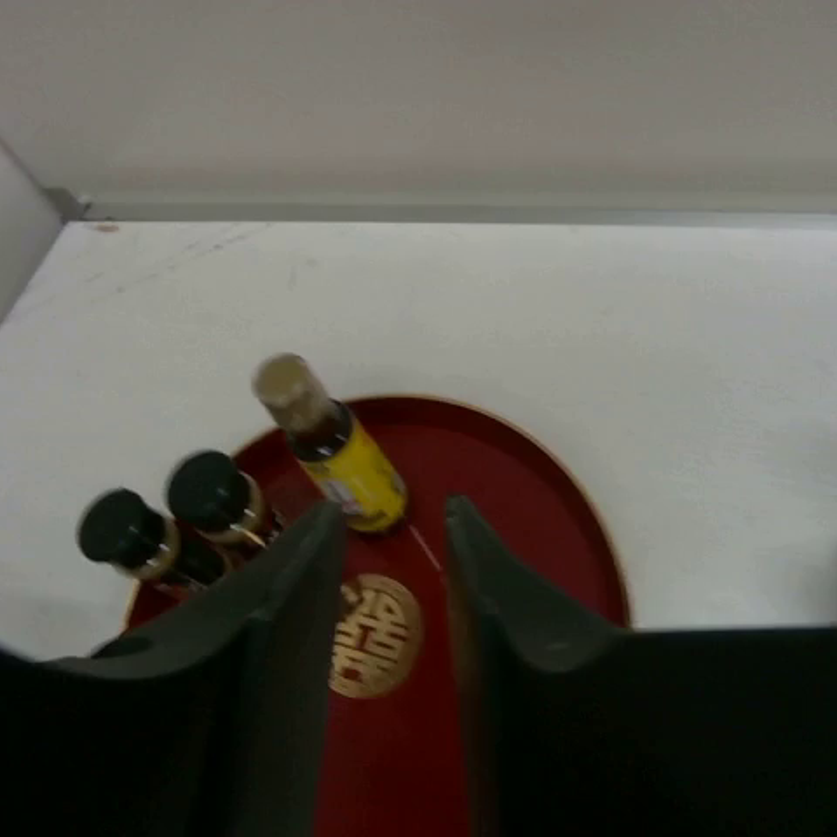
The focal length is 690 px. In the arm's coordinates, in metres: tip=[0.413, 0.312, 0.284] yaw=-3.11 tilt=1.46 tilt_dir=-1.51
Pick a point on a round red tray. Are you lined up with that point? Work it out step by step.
Round red tray: pixel (394, 771)
Going straight down, the gripper lands at: (537, 722)
Gap right in the image ≈ -0.078 m
Gap up in the image ≈ -0.021 m
Image right, in the arm's axes = (cos(yaw), sin(yaw)) = (cos(-3.11), sin(-3.11)) = (-1.000, -0.032)
Image up, in the arm's axes = (-sin(yaw), cos(yaw)) = (0.032, -1.000)
Move = gap right × image right + gap up × image up = -0.078 × (-1.000, -0.032) + (-0.021) × (0.032, -1.000) = (0.077, 0.023) m
New position = tip + move = (0.413, 0.312) + (0.077, 0.023) = (0.490, 0.335) m
Length of the move = √(0.077² + 0.023²) = 0.080 m
Lined up (within 0.02 m)? 0.080 ≥ 0.02, so no
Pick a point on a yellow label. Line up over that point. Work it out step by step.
Yellow label: pixel (360, 478)
Going straight down, the gripper lands at: (537, 722)
Gap right in the image ≈ -0.073 m
Gap up in the image ≈ 0.113 m
Image right, in the arm's axes = (cos(yaw), sin(yaw)) = (cos(-3.11), sin(-3.11)) = (-1.000, -0.032)
Image up, in the arm's axes = (-sin(yaw), cos(yaw)) = (0.032, -1.000)
Move = gap right × image right + gap up × image up = -0.073 × (-1.000, -0.032) + 0.113 × (0.032, -1.000) = (0.077, -0.111) m
New position = tip + move = (0.413, 0.312) + (0.077, -0.111) = (0.490, 0.201) m
Length of the move = √(0.077² + (-0.111)²) = 0.135 m
Lined up before moving (within 0.02 m)? 0.135 ≥ 0.02, so no
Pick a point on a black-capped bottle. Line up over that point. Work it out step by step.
Black-capped bottle: pixel (215, 497)
Going straight down, the gripper lands at: (537, 722)
Gap right in the image ≈ -0.139 m
Gap up in the image ≈ 0.095 m
Image right, in the arm's axes = (cos(yaw), sin(yaw)) = (cos(-3.11), sin(-3.11)) = (-1.000, -0.032)
Image up, in the arm's axes = (-sin(yaw), cos(yaw)) = (0.032, -1.000)
Move = gap right × image right + gap up × image up = -0.139 × (-1.000, -0.032) + 0.095 × (0.032, -1.000) = (0.142, -0.091) m
New position = tip + move = (0.413, 0.312) + (0.142, -0.091) = (0.555, 0.221) m
Length of the move = √(0.142² + (-0.091)²) = 0.169 m
Lined up before moving (within 0.02 m)? 0.169 ≥ 0.02, so no
